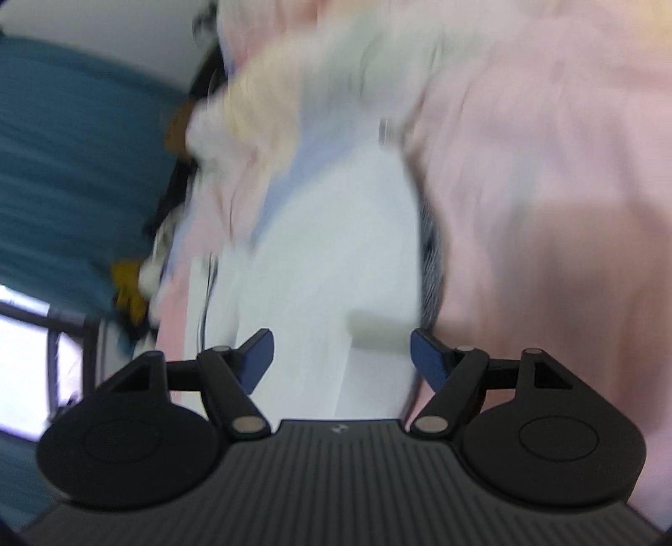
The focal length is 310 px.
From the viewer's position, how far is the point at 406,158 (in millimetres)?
230

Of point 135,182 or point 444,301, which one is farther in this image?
point 135,182

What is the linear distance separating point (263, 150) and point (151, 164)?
55.45 inches

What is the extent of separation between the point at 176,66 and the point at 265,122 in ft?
4.867

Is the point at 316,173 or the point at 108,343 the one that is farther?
the point at 108,343

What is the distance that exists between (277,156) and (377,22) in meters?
0.251

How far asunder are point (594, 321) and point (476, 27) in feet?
0.732

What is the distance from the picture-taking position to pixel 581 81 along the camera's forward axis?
0.396 feet

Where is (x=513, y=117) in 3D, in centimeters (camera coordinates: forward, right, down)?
(15.7, 10.5, -9.0)

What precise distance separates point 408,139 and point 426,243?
3.54 inches

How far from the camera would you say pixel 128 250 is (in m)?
1.389

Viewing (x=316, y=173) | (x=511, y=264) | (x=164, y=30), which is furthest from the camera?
(x=164, y=30)

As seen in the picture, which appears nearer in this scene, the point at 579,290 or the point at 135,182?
the point at 579,290

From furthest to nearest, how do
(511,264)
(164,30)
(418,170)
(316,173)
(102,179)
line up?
(102,179)
(164,30)
(316,173)
(418,170)
(511,264)

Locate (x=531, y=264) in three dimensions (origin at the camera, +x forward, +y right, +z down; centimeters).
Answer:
(14.4, 10.0, 0.1)

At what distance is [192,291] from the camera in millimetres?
494

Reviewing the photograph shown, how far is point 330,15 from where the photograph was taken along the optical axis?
365 millimetres

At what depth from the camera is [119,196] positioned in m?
1.337

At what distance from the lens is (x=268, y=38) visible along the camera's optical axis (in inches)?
17.86

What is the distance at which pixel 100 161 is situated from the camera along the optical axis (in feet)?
4.074

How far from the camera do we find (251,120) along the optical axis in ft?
1.405

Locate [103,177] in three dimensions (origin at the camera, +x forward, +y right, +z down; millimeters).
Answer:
(1262, -1284, -456)

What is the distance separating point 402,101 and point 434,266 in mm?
140
